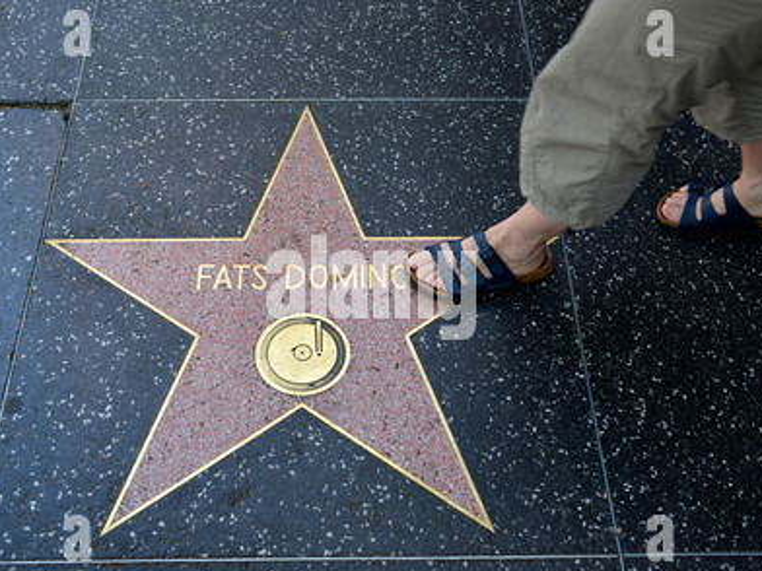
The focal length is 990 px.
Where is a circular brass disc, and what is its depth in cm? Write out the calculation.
Pixel: (302, 354)
Edges: (257, 358), (348, 350)
Span in the image = sqrt((348 - 257)^2 + (358 - 350)^2) = 91 px
True span ≈ 14.8 cm
Distance from the camera = focal length * true span / span in the image = 990 * 14.8 / 91 = 161.0 cm
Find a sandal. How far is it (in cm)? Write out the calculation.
Pixel: (479, 278)
Edges: (409, 272), (553, 267)
Span in the image = sqrt((553 - 409)^2 + (272 - 267)^2) = 144 px
True span ≈ 23.9 cm
Distance from the camera = focal length * true span / span in the image = 990 * 23.9 / 144 = 164.3 cm
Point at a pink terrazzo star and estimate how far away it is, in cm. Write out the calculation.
Pixel: (242, 317)
Edges: (51, 243), (490, 527)
Span in the image = sqrt((490 - 51)^2 + (527 - 243)^2) = 523 px
True span ≈ 85.1 cm
Distance from the camera = focal length * true span / span in the image = 990 * 85.1 / 523 = 161.1 cm
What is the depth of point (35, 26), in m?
1.988
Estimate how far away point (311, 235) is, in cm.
171.5
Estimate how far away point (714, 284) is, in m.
1.688
